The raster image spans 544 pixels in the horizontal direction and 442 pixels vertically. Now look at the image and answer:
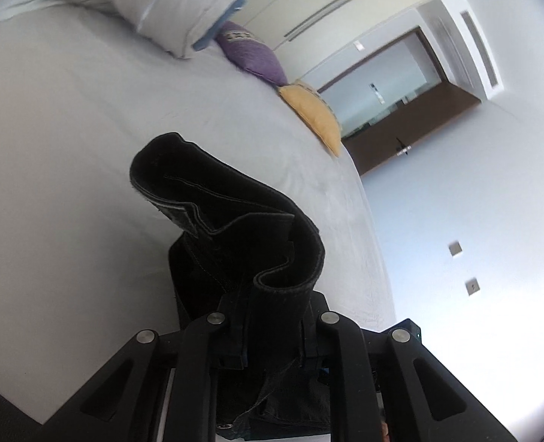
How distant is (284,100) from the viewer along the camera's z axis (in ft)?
3.334

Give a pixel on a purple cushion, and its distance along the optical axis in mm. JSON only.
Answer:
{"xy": [252, 55], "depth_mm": 767}

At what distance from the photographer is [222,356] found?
0.222ft

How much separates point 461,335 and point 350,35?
2.842 meters

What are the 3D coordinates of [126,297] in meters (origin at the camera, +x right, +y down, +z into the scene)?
(-0.144, 0.076, 0.189)

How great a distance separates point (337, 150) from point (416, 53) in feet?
11.119

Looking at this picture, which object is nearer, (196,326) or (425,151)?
(196,326)

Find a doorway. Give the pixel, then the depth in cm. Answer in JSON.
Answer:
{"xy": [389, 95], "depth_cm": 341.1}

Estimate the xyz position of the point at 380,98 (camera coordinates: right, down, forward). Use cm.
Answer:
(196.4, -221.2, 349.8)

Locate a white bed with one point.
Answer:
(71,121)

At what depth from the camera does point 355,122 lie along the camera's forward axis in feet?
12.829

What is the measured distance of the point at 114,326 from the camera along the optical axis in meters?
0.165

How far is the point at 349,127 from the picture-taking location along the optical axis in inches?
157.39

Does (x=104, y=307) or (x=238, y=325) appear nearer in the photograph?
(x=238, y=325)

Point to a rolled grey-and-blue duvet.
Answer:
[188,11]

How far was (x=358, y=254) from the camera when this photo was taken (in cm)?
72.9

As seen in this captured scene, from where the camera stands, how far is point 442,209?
5.486ft

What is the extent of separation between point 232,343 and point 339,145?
119.3 centimetres

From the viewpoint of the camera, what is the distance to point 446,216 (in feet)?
5.294

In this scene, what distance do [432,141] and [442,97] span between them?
0.829m

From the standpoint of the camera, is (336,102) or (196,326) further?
(336,102)

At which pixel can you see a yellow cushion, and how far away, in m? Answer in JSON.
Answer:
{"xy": [313, 117], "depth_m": 1.041}
